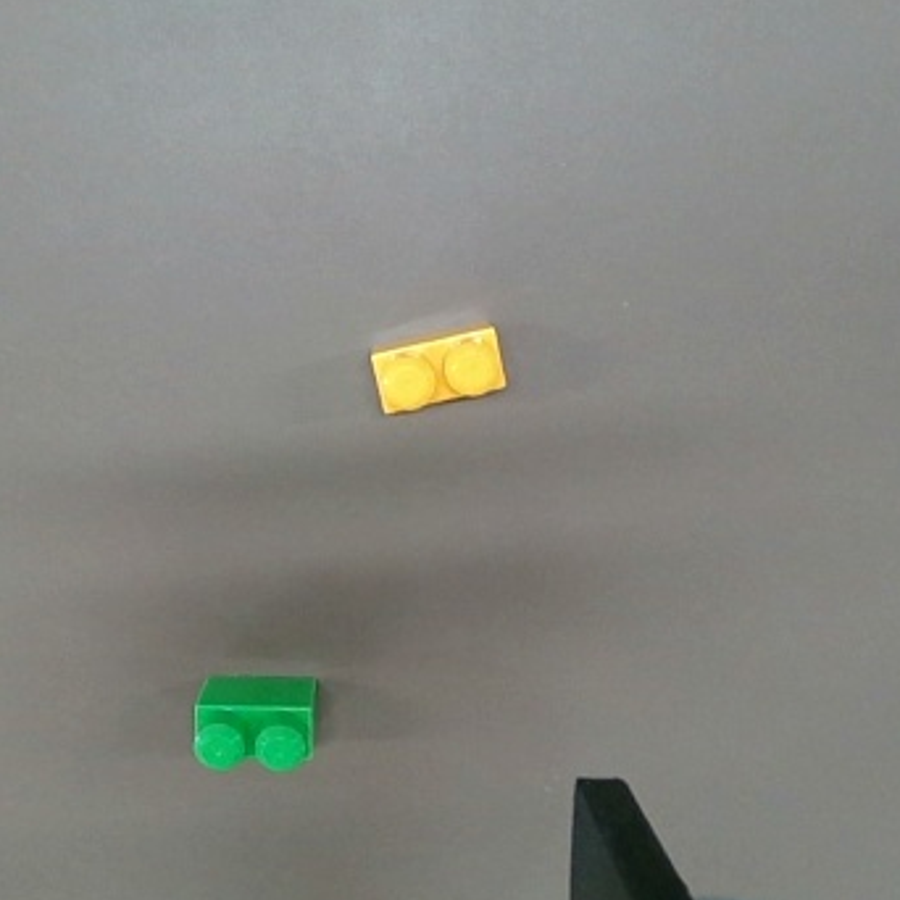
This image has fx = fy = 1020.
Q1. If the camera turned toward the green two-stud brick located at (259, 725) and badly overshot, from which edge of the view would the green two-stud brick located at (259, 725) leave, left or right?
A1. Right.

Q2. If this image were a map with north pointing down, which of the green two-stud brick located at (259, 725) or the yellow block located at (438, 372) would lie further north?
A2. The green two-stud brick.

